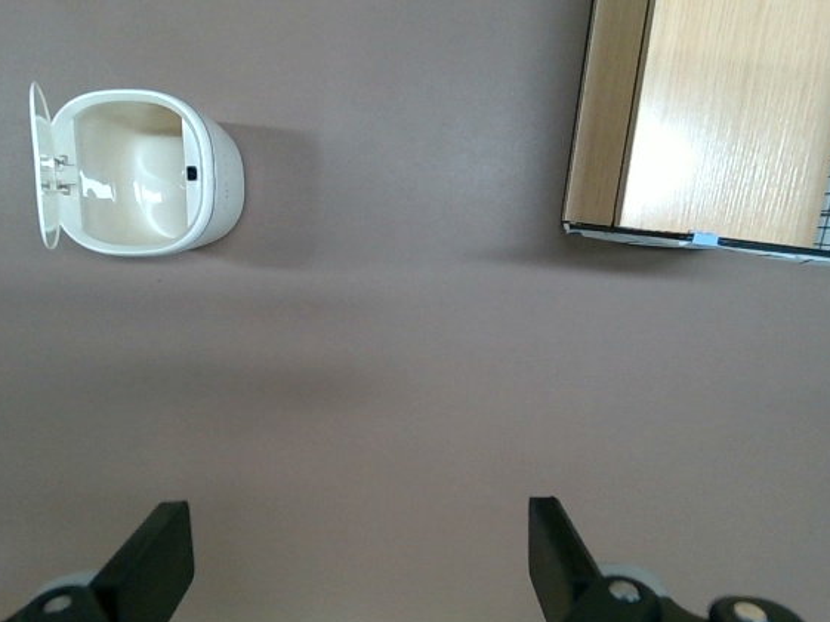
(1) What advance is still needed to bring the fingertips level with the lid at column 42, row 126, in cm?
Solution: approx. 28.8 centimeters
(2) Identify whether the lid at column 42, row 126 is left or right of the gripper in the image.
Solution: left
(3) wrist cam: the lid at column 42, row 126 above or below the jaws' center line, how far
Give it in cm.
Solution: 14.5 centimeters up
